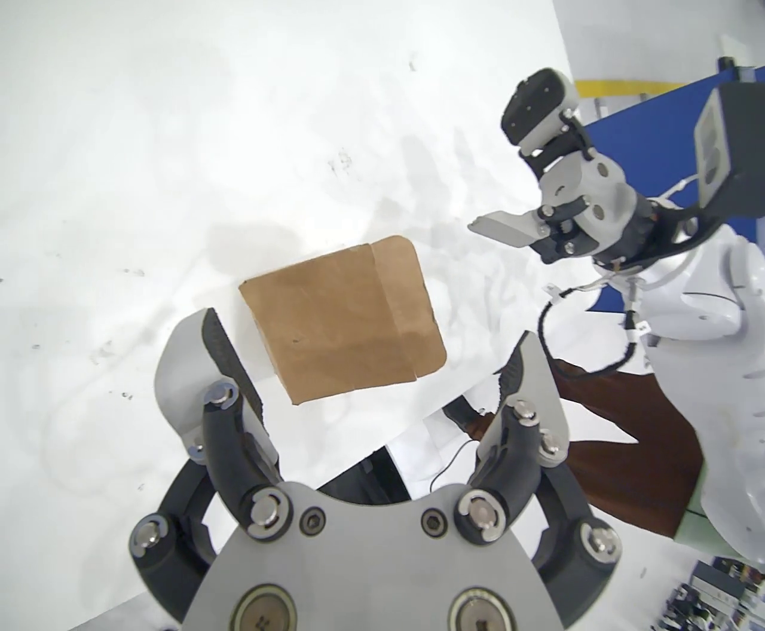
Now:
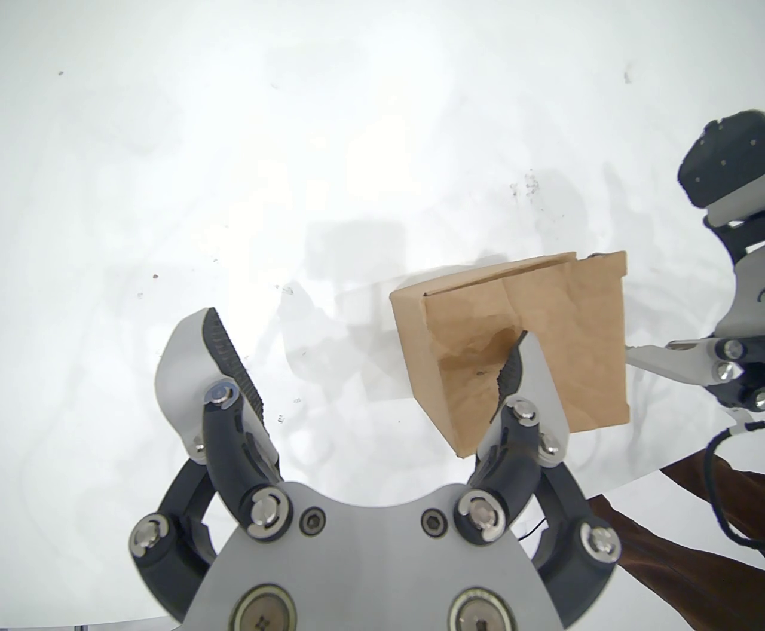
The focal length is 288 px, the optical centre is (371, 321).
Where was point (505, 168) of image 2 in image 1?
[320, 148]
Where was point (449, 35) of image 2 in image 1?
[251, 37]
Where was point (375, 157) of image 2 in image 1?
[200, 145]
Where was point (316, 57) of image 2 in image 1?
[128, 61]
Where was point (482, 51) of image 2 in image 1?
[283, 49]
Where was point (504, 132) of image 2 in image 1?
[314, 118]
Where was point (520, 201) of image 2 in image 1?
[338, 175]
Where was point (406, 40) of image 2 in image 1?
[212, 42]
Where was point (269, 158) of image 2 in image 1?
[95, 155]
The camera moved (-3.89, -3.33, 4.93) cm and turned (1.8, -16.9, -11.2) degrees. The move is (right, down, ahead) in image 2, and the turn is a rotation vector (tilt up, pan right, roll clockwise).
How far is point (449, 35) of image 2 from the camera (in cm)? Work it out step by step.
Match in image 1: (251, 37)
Lens distortion: too large to triangulate
Estimated depth ~ 18.8 cm
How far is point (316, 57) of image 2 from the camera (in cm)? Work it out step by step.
Match in image 1: (128, 61)
Lens distortion: too large to triangulate
Estimated depth ~ 17.8 cm
